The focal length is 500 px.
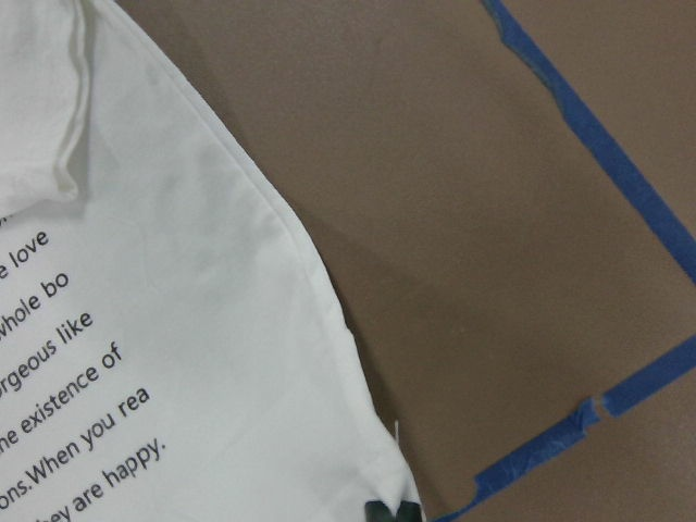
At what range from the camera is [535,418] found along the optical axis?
20.1cm

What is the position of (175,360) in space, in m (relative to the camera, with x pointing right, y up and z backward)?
(-0.078, -0.046, -0.226)

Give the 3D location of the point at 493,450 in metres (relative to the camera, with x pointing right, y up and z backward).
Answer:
(0.058, -0.078, -0.204)

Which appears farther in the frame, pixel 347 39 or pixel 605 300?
pixel 347 39

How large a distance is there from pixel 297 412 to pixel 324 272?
0.199 feet

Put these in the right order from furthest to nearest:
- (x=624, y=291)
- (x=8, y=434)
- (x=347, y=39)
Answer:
(x=8, y=434) → (x=347, y=39) → (x=624, y=291)

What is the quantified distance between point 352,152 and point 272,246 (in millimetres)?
53

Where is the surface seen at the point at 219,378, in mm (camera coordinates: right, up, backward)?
(-58, -53, -223)

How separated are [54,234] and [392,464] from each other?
0.610ft

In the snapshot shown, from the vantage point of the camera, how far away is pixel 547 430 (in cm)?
20.0

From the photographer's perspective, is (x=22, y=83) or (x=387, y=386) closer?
(x=387, y=386)

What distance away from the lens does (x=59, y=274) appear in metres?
0.237

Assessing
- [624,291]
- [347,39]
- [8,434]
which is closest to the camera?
[624,291]

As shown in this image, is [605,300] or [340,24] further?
[340,24]

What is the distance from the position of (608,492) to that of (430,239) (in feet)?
0.396

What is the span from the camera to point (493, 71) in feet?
0.676

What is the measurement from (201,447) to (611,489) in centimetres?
17.0

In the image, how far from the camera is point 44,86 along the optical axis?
23.9cm

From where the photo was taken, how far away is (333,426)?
0.206 metres

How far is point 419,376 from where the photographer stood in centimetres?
21.0

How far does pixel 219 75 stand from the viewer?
0.228 metres

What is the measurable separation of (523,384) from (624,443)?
0.142 feet

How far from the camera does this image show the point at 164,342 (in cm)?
22.8
